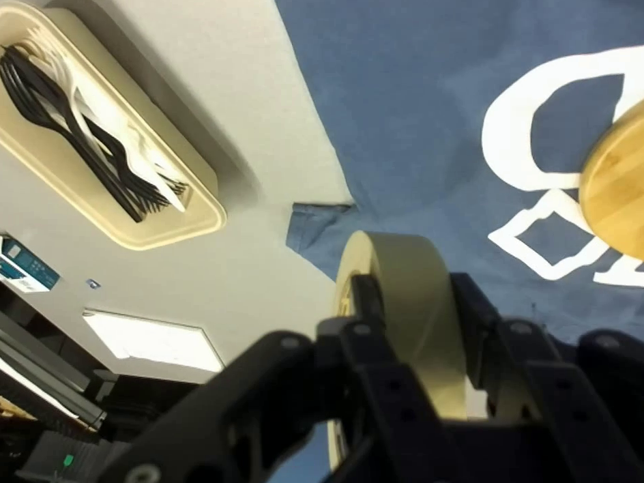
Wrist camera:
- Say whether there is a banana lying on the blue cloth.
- No, there is no banana on the blue cloth.
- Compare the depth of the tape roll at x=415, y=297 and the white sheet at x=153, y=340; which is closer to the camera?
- the tape roll
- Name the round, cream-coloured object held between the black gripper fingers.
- a roll of tape
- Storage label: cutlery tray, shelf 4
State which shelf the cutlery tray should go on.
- shelf 4
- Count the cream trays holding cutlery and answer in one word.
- One
